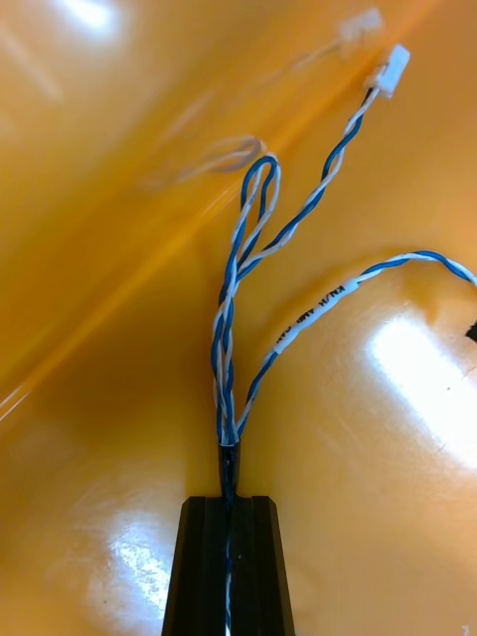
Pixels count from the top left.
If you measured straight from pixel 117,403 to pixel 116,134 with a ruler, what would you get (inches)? 2.4 inches
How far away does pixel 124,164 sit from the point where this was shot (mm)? 82 millimeters
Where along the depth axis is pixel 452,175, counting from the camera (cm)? 8.4 centimeters
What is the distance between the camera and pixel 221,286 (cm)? 8.8 centimeters
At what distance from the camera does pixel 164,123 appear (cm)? 8.0 centimeters
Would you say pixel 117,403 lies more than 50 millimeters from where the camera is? Yes
